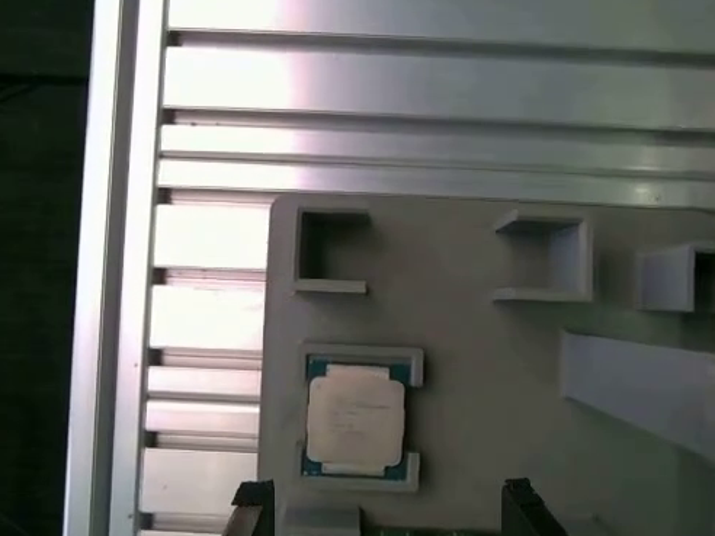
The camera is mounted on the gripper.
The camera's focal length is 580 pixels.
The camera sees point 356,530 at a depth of 24.8 centimeters.
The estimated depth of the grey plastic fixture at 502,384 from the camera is 27.5 centimeters.
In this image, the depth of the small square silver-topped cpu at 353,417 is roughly 25.9 centimeters.
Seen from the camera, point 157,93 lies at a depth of 28.7 centimeters.
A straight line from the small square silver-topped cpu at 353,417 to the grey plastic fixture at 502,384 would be 7.3 centimeters long.
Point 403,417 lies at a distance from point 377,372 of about 2.3 centimeters.
